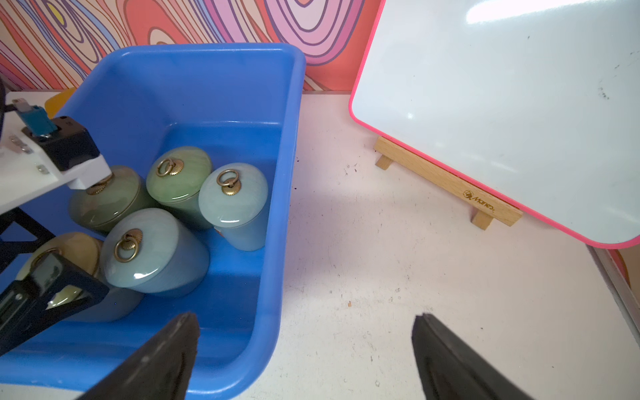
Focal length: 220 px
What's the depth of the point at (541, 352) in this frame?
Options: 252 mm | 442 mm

252 mm

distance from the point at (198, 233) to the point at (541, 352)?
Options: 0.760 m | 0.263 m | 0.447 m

0.447 m

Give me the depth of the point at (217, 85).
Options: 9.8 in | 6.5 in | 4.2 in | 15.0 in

15.0 in

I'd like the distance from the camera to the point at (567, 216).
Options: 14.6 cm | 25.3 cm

25.3 cm

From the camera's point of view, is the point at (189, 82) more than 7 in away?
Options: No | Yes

Yes

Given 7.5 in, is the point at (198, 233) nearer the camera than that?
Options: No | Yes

No

